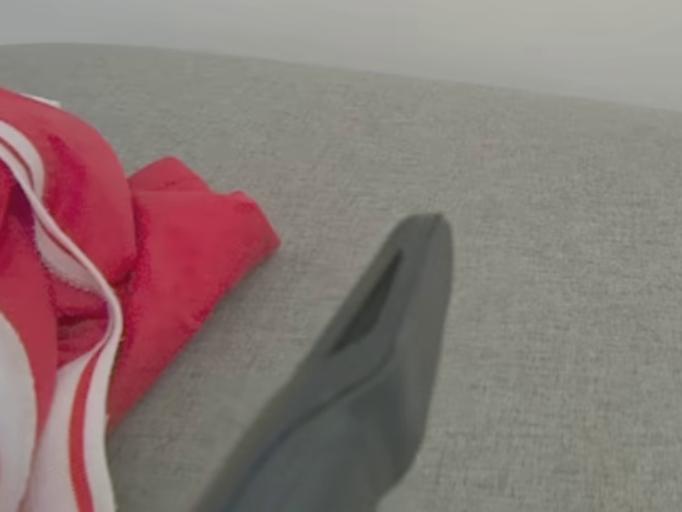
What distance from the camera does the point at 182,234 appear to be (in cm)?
30.1

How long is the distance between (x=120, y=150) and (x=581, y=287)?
8.42 inches

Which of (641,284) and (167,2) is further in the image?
(167,2)

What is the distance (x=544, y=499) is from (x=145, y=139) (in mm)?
253

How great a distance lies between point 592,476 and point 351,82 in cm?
26.5

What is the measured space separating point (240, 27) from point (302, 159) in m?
0.216

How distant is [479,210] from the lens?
347 millimetres

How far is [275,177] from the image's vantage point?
0.380 metres

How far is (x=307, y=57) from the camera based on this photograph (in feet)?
1.882

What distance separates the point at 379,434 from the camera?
85 millimetres

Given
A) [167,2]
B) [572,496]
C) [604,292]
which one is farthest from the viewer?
[167,2]

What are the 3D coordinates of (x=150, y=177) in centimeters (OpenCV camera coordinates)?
(-7.0, -3.2, 35.8)

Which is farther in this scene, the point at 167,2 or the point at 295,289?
the point at 167,2

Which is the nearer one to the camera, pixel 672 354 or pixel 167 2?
pixel 672 354

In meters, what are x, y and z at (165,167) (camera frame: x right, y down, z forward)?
(-0.066, -0.036, 0.362)

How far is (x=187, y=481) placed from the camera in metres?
0.267

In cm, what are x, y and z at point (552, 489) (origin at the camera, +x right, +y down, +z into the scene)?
(6.0, 6.8, 24.6)

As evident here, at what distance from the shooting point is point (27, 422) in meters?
0.232

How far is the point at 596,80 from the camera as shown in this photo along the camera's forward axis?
525 millimetres

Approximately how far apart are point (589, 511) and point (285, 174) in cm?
20.2

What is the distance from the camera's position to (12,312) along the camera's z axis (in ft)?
0.843

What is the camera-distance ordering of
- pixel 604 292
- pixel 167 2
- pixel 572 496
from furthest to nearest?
pixel 167 2, pixel 604 292, pixel 572 496
